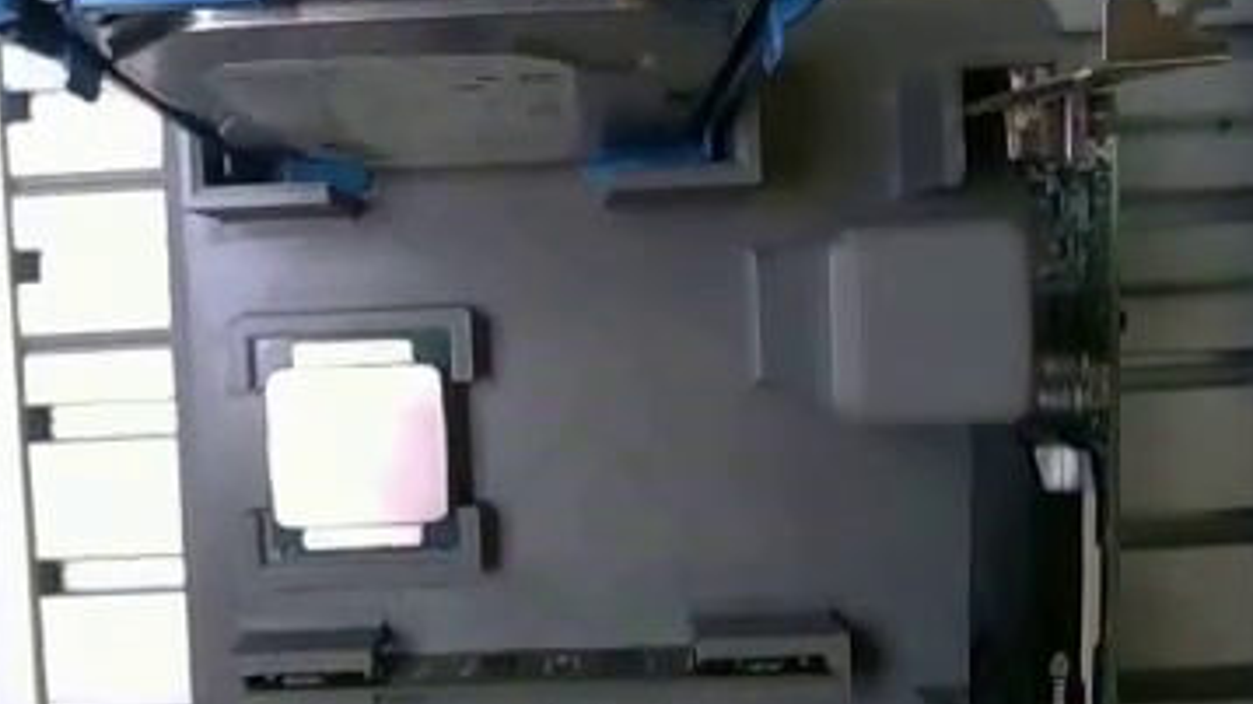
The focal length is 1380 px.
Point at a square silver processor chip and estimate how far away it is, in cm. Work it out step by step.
Location: (351, 429)
Opposite edges: (353, 363), (362, 549)
Size in the image = sqrt((362 - 353)^2 + (549 - 363)^2) = 186 px
True size: about 4.4 cm
Distance from the camera = focal length * true size / size in the image = 1380 * 4.4 / 186 = 32.6 cm
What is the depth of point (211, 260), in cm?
34.0
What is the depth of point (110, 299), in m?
0.35
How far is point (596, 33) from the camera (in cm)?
20.3
